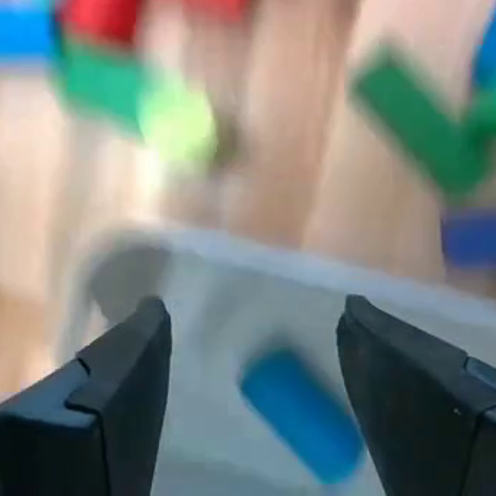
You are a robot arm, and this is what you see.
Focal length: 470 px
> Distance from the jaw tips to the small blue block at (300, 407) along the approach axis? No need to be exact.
About 0.08 metres, forward only.
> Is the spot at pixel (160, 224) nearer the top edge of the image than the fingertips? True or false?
True.
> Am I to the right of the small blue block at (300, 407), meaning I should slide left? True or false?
False
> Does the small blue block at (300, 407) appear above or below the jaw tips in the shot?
In the shot, the small blue block at (300, 407) is below the jaw tips.
